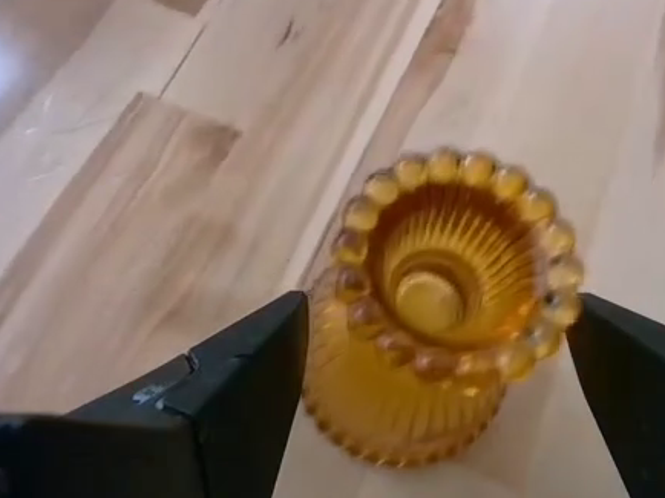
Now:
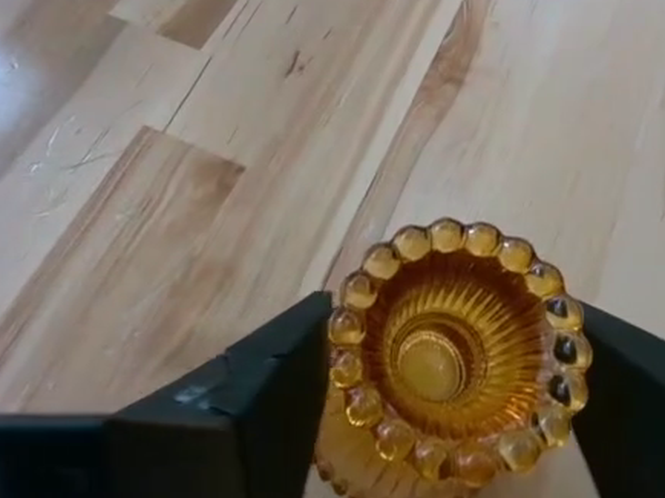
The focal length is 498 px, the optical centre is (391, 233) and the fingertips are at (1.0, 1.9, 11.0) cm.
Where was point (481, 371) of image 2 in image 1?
[477, 304]
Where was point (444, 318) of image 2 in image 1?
[441, 256]
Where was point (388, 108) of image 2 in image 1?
[382, 76]
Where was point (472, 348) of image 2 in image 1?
[469, 285]
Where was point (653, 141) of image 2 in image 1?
[643, 110]
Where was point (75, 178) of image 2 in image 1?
[71, 142]
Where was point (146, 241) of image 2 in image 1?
[143, 202]
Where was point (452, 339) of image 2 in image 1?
[450, 279]
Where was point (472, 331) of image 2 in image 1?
[468, 269]
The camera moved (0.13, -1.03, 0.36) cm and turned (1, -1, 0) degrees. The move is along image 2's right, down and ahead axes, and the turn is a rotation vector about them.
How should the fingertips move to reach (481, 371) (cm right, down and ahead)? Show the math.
In image 1: (477, 304)
Lens distortion: small
Without the rotation = (477, 304) rotated by (-1, 1, 0) degrees = (486, 313)
Shift in y = 313 - 371 = -58 px
Pixels from centre = 313 - 233 = 80 px
Depth = (focal length * move down - pixels from centre * move ahead) / shift = (498 * (-1.03) - 80 * 0.36) / (-58) = (-512.94 - 28.8) / (-58) = -541.74 / (-58) = 9.3 cm
Right of the camera = (x - centre x) * depth / focal length = (481 - 391) * 9.3 / 498 = 1.7 cm
Down from the camera = (y - centre y) * depth / focal length = (371 - 233) * 9.3 / 498 = 2.6 cm
Offset = (right, down, depth) - fingertips = (1.7, 2.6, 9.3) - (1.0, 1.9, 11.0) = (0.7, 0.7, -1.7) cm
Between the fingers? yes
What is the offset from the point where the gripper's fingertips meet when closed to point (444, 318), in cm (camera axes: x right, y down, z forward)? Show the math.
In image 1: (441, 256)
Lens distortion: small
Without the rotation = (441, 256) rotated by (-1, 1, 0) degrees = (450, 265)
Shift in y = 265 - 318 = -53 px
Pixels from centre = 265 - 233 = 32 px
Depth = (focal length * move down - pixels from centre * move ahead) / shift = (498 * (-1.03) - 32 * 0.36) / (-53) = (-512.94 - 11.52) / (-53) = -524.46 / (-53) = 9.9 cm
Right of the camera = (x - centre x) * depth / focal length = (444 - 391) * 9.9 / 498 = 1.1 cm
Down from the camera = (y - centre y) * depth / focal length = (318 - 233) * 9.9 / 498 = 1.7 cm
Offset = (right, down, depth) - fingertips = (1.1, 1.7, 9.9) - (1.0, 1.9, 11.0) = (0.1, -0.2, -1.1) cm
Between the fingers? yes
